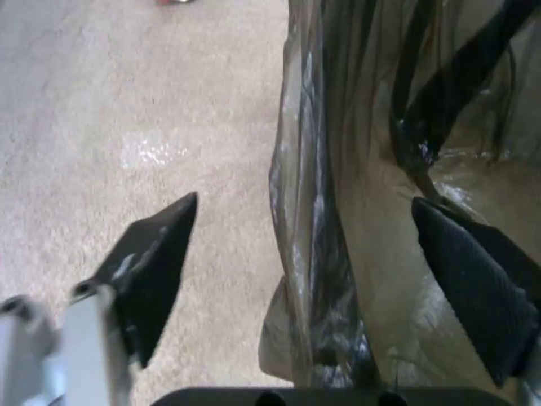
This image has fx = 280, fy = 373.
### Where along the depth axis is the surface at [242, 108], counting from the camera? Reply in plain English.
The camera is 380 mm from the surface at [242, 108].

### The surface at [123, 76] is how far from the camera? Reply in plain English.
415 mm or so.

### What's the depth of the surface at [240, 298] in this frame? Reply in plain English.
It's roughly 308 mm from the lens.

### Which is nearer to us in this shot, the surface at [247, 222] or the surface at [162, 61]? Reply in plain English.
The surface at [247, 222] is in front.

